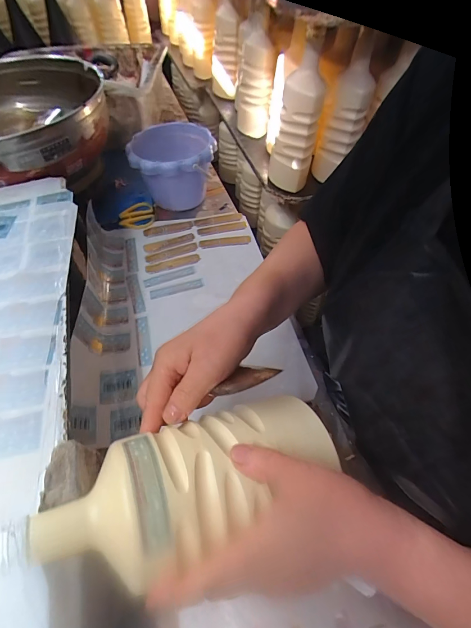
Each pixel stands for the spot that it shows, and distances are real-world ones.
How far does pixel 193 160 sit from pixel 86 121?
0.560ft

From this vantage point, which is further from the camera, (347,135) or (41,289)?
(347,135)

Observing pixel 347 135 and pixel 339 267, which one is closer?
pixel 339 267

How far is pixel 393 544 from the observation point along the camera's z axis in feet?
0.680

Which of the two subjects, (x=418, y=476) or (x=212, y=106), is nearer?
(x=418, y=476)

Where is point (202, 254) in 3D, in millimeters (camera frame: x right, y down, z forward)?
(-58, -106, 574)

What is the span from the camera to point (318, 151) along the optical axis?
62.5 centimetres

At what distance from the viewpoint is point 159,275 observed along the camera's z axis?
0.545 m

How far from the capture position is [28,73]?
0.636 metres

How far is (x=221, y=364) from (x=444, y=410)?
0.563 feet

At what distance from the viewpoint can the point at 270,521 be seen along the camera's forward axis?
20.9cm

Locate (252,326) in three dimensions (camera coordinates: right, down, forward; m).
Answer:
(0.015, 0.011, 0.286)

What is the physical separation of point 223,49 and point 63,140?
23.68 inches

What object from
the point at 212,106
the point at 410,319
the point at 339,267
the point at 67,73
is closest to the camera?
the point at 410,319

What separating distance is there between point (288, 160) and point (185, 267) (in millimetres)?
276

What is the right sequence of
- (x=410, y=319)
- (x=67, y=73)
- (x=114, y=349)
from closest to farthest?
(x=410, y=319), (x=114, y=349), (x=67, y=73)

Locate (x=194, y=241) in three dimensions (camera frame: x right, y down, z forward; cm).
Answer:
(-7.5, -13.4, 59.8)

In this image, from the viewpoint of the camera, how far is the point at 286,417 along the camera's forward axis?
0.286 metres

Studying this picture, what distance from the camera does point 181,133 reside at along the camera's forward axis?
2.032 ft

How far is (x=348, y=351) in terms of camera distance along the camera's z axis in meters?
0.302

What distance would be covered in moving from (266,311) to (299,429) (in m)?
0.108

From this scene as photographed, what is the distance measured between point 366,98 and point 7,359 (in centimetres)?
64.2

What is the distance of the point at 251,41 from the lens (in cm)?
66.9
